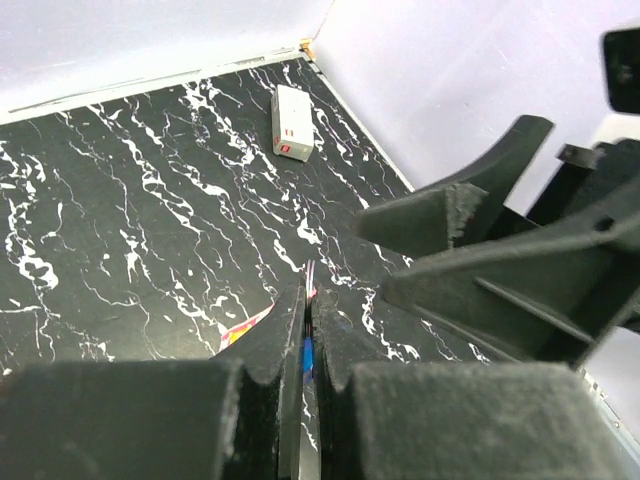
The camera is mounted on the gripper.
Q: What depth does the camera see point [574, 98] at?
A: 51.9 centimeters
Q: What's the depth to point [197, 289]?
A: 45.3 centimeters
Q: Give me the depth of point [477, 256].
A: 14.7 centimeters
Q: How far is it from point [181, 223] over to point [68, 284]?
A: 13.8 centimeters
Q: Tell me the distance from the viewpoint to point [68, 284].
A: 39.7 centimeters
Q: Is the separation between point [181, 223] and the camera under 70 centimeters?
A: Yep
